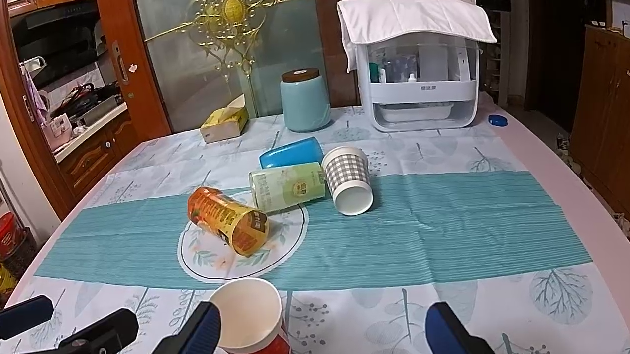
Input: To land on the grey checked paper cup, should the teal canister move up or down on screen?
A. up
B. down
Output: B
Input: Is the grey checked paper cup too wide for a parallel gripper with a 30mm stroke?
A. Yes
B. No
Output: A
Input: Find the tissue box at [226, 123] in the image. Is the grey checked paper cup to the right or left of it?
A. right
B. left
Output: A
